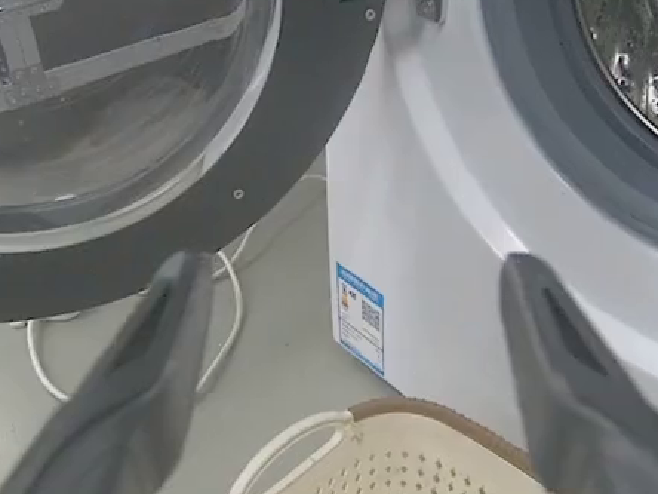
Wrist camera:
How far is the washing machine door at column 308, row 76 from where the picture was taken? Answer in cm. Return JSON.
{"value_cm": 48.0}

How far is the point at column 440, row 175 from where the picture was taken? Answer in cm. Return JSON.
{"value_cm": 55.0}

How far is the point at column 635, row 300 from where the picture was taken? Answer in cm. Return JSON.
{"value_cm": 47.6}

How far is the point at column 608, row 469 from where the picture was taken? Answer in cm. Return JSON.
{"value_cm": 7.5}

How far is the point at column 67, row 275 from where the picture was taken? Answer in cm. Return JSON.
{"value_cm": 49.1}

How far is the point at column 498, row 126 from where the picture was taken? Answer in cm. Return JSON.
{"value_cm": 51.0}

